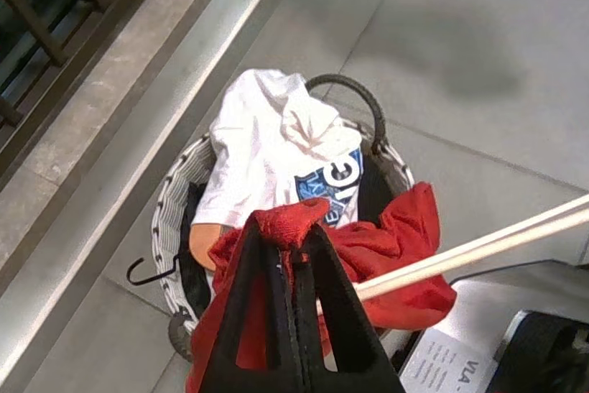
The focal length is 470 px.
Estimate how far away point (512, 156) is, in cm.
97.8
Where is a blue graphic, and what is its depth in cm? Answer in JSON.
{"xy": [332, 182], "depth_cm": 63.3}
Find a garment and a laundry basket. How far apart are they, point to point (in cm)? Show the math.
Garment: pixel (281, 139), depth ~ 65.8 cm
Laundry basket: pixel (387, 180), depth ~ 65.7 cm
Offset in the image plane ~ 16.0 cm
Depth offset = 65.8 - 65.7 = 0.1 cm
Straight-line distance = sqrt(offset in the image plane**2 + depth offset**2) = sqrt(16.0**2 + 0.1**2) = 16.0 cm
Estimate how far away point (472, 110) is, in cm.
102.9
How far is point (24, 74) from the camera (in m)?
0.806
